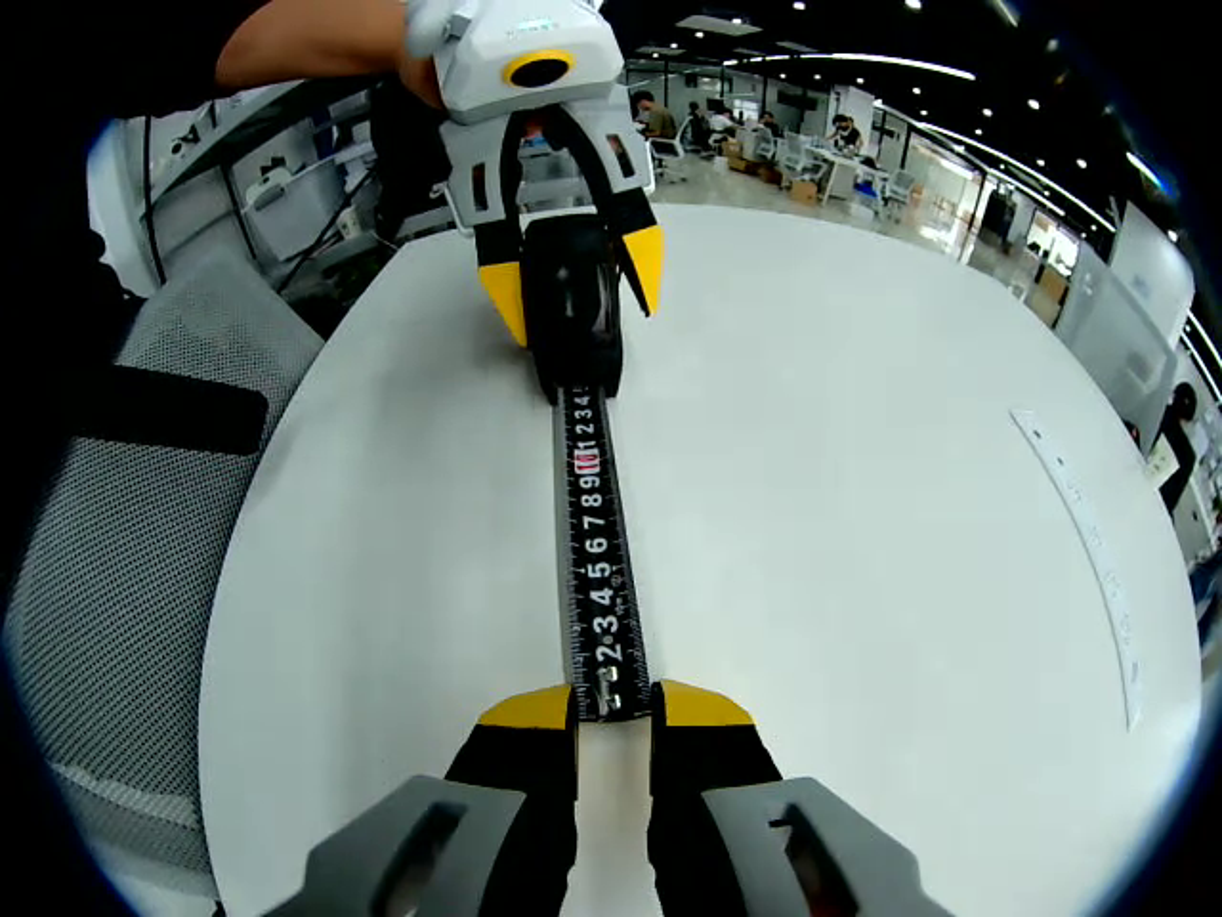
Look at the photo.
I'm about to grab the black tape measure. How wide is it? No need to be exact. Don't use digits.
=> Twenty-two millimetres
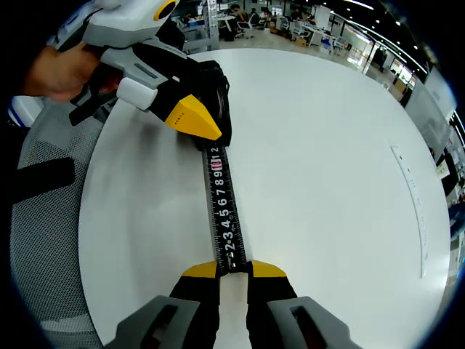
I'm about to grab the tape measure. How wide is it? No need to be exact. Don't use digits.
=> Twenty-two millimetres
